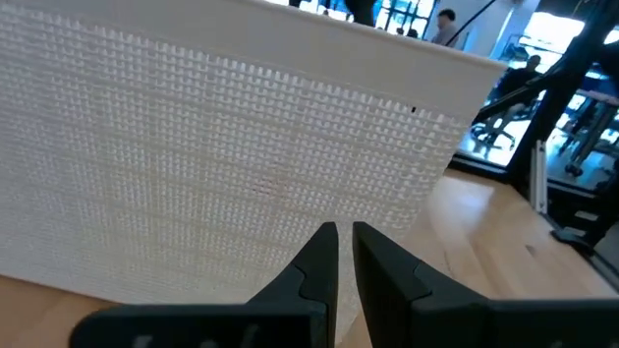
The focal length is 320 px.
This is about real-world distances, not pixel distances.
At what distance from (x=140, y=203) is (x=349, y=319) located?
146 millimetres

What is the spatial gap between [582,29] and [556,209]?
0.350 meters

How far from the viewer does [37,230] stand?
0.634ft

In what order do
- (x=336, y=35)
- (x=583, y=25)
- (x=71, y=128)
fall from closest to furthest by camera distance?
(x=336, y=35) → (x=71, y=128) → (x=583, y=25)

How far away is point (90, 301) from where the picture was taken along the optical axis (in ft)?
0.757

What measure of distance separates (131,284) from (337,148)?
17.1 centimetres

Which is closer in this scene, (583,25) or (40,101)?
(40,101)

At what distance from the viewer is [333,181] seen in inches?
6.05

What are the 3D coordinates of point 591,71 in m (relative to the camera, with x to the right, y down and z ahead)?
(0.516, -0.188, 0.571)

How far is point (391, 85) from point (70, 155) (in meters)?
0.161

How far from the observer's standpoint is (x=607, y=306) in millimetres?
34

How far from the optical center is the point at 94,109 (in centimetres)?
14.8

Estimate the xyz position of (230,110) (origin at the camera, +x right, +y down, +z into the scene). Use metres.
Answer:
(-0.035, -0.028, 0.141)

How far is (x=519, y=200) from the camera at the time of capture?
59.8 centimetres

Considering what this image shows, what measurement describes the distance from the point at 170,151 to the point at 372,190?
10.0cm

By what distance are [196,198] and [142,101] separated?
0.175 ft

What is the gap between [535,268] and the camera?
1.314 feet

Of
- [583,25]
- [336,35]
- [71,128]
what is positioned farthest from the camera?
[583,25]

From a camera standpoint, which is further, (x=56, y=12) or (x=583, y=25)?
(x=583, y=25)

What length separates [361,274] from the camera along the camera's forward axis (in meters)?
0.093

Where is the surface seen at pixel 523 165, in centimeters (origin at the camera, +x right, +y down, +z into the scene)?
(43.5, -1.7, 63.7)

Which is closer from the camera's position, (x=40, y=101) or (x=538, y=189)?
(x=40, y=101)

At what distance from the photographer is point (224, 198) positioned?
16.5 centimetres
